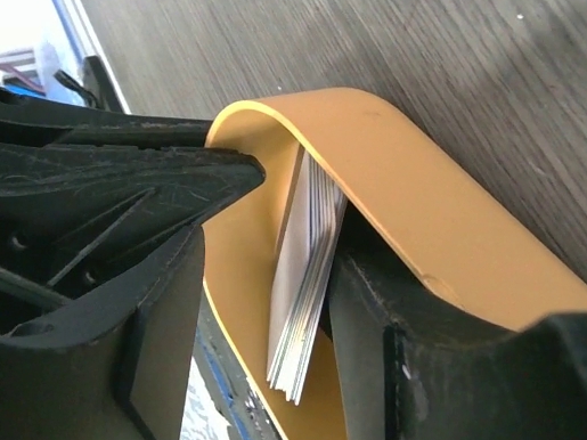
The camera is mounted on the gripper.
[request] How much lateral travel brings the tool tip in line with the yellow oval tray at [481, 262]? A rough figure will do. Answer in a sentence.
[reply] The TCP must translate sideways to align with the yellow oval tray at [481, 262], by 5 cm to the right.
